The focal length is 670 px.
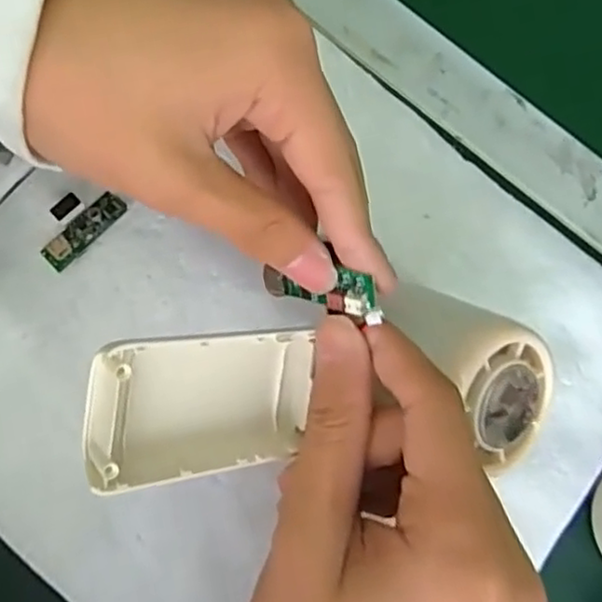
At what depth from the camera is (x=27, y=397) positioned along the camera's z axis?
278 millimetres

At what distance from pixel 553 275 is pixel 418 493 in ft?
0.550

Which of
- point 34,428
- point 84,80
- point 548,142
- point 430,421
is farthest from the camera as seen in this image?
point 548,142

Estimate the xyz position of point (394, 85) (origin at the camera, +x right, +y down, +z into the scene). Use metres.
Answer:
(0.047, -0.109, 0.325)

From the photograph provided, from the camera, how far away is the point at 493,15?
572mm

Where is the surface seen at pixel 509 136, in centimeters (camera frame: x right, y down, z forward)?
(10.4, -8.5, 33.4)

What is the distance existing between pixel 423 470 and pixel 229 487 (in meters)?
0.116

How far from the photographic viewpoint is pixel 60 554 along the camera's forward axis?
0.905ft

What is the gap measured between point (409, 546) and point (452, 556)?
1.1 cm

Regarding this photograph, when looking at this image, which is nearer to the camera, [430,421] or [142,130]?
[142,130]

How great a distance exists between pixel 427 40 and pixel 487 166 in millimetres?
71

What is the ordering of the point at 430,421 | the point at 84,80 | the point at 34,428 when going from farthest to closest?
the point at 34,428 → the point at 430,421 → the point at 84,80

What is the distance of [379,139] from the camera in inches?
12.17

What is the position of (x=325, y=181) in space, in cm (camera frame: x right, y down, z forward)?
(0.7, -3.6, 19.2)

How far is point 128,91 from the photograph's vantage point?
6.41 inches

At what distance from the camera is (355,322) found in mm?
219

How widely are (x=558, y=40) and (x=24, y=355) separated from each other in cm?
52.2

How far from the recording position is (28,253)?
0.279 metres

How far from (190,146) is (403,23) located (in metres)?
0.197

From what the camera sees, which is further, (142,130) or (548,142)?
(548,142)

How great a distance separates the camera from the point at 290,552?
210mm

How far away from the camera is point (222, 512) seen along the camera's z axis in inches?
11.50
